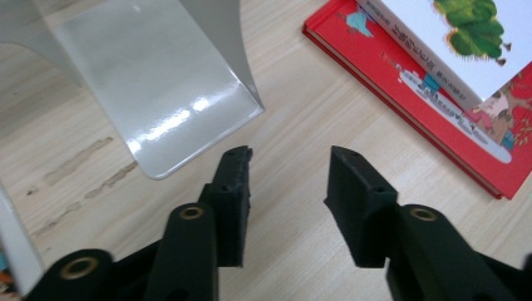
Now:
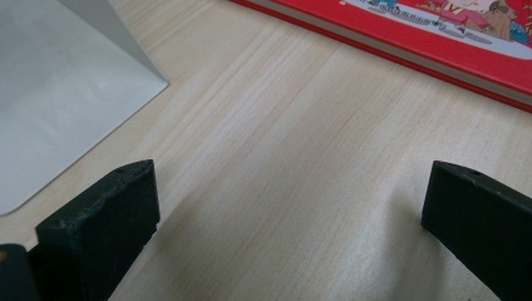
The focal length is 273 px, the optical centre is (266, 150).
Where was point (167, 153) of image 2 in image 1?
[259, 163]
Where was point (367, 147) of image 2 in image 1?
hidden
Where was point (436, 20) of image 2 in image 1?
[458, 114]
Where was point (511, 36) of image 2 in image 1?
[502, 142]
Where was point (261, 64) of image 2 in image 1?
[330, 111]
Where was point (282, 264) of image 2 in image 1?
[317, 249]
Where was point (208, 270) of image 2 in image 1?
[275, 242]
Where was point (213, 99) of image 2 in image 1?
[293, 131]
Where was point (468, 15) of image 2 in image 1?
[482, 116]
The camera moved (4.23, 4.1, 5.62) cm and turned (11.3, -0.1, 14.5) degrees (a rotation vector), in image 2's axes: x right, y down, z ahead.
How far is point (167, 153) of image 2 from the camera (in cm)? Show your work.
Match in image 1: (259, 163)
Lens distortion: small
With the camera's turn undone = (259, 163) rotated by (-11.3, 0.1, -14.5) degrees = (270, 219)
Shift in x = 270 - 167 = 103 px
Pixels from centre = 270 - 266 = 4 px
Depth = (focal length * move right - pixels from centre * move ahead) / shift = (273 * 4.23 - 4 * 5.62) / 103 = (1154.79 - 22.48) / 103 = 1132.31 / 103 = 11.0 cm
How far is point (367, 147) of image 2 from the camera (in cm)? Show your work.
Match in image 1: hidden, so can't triangulate
Depth by eye: about 11.0 cm
